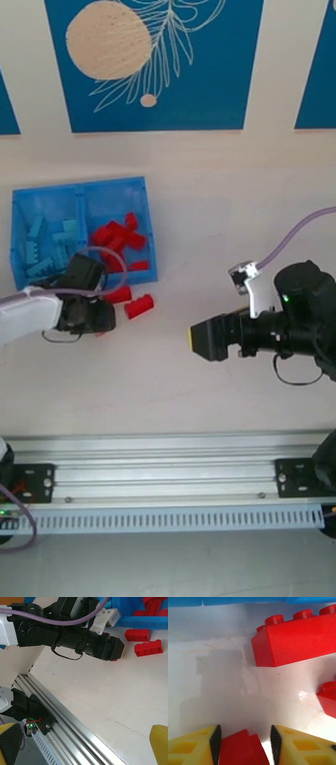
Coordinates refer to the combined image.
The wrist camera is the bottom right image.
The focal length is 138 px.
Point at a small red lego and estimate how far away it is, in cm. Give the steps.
Pixel: (241, 747)
Edges: (220, 747), (262, 747)
Span in the image = 262 - 220 = 42 px
Real span ≈ 2.5 cm
Depth = focal length · real span / span in the image = 138 · 2.5 / 42 = 8.2 cm
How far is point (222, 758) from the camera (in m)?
0.075
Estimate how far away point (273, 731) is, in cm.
8.8
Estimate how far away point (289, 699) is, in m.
0.101
